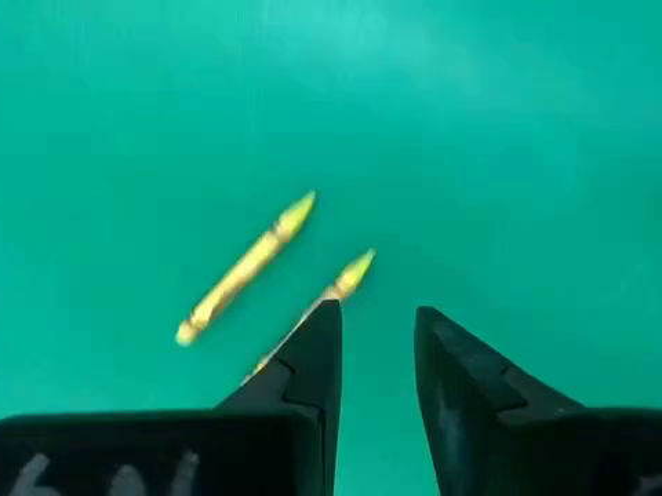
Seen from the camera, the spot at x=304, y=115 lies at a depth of 19 cm.
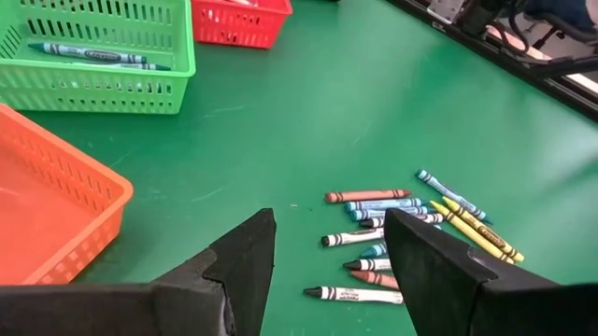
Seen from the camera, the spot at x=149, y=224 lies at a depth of 21 cm.
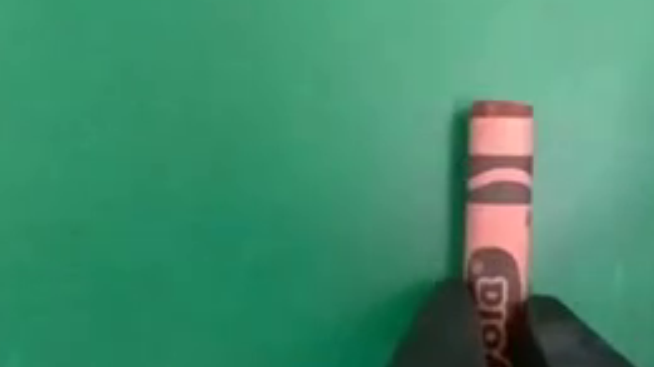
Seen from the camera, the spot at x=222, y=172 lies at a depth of 11 cm.
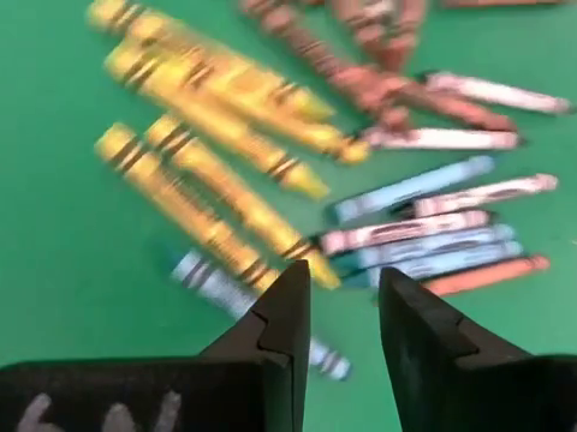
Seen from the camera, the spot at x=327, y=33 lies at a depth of 17 cm.
